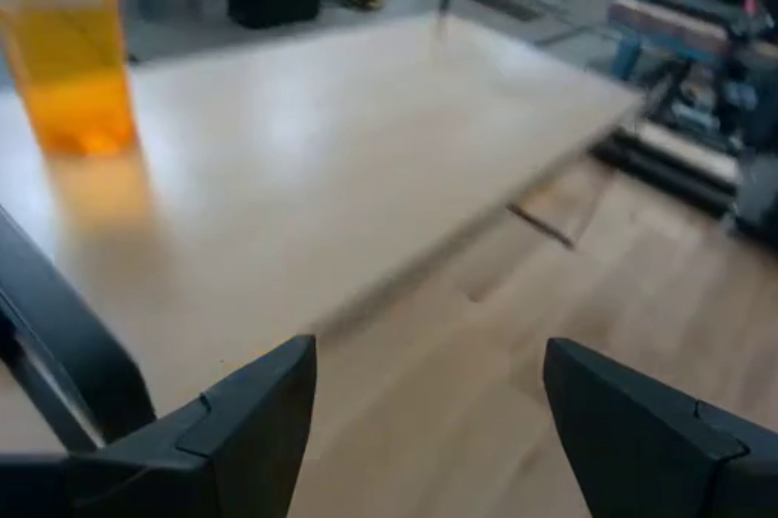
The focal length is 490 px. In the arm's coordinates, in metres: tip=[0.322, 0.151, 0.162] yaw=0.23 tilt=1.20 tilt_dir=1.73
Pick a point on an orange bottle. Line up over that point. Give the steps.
Orange bottle: at (61, 76)
Spot straight below the gripper: (412, 442)
Offset right in the image ≈ -0.139 m
Offset up in the image ≈ 0.119 m
Image right, in the arm's axes = (cos(yaw), sin(yaw)) = (cos(0.23), sin(0.23)) = (0.974, 0.228)
Image up, in the arm's axes = (-sin(yaw), cos(yaw)) = (-0.228, 0.974)
Move = offset right · image right + offset up · image up = -0.139 · (0.974, 0.228) + 0.119 · (-0.228, 0.974) = (-0.163, 0.084) m
Target = tip + move = (0.322, 0.151) + (-0.163, 0.084) = (0.159, 0.235) m
Distance to move = √((-0.163)² + 0.084²) = 0.183 m
Lined up to begin with (within 0.02 m)? 0.183 ≥ 0.02, so no
